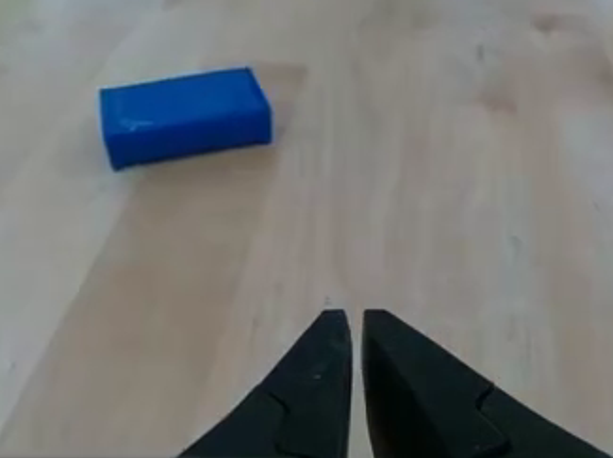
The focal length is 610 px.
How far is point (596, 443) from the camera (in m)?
0.15
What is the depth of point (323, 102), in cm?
26.0
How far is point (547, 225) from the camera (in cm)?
20.4
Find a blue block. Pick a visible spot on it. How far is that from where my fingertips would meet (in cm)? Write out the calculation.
Where the fingertips would meet: at (351, 329), depth ≈ 11.0 cm
Blue block: at (191, 114), depth ≈ 22.5 cm
Ahead = object depth - fingertip depth = 22.5 - 11.0 = 11.5 cm
Right of the fingertips ≈ -4.8 cm
Down from the fingertips ≈ -5.9 cm
Distance = √(ahead² + right² + down²) = √(11.5² + (-4.8)² + (-5.9)²) = 13.8 cm
